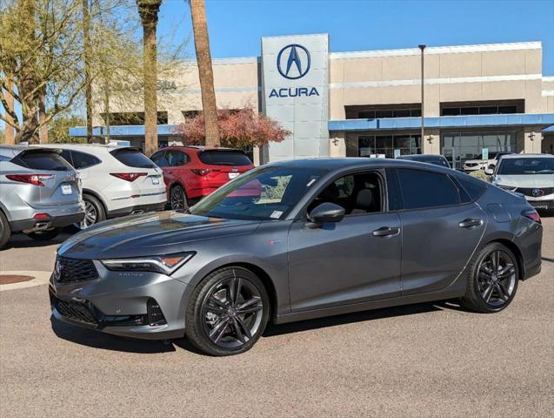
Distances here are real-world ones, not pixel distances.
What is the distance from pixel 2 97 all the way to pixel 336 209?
13.0 m

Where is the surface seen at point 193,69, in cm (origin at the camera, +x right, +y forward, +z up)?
(-694, 5044, 1160)

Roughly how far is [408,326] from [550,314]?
160 centimetres

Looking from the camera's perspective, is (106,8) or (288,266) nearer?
(288,266)

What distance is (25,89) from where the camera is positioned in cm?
1562

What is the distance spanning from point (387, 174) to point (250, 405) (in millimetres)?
2724

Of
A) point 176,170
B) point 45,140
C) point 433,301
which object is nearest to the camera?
point 433,301

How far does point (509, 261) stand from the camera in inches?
246

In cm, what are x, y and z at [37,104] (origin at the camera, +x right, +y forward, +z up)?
(-653, 1658, 286)

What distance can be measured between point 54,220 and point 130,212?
2.10 metres

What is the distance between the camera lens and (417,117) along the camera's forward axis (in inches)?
1940

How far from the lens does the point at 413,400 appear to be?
13.1ft

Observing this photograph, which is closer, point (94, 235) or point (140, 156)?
point (94, 235)

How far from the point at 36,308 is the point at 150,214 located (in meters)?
1.67

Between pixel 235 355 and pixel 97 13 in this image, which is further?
pixel 97 13

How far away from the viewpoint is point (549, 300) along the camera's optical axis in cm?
678

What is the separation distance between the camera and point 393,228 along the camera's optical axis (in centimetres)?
548

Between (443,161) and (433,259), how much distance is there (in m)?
16.0

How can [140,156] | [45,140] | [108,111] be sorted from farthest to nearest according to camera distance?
[45,140], [108,111], [140,156]

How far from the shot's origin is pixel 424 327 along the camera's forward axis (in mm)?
5656

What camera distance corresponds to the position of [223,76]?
173ft

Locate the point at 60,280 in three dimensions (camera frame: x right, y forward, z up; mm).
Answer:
(-1739, 4875, -576)

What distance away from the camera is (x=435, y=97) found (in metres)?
50.4
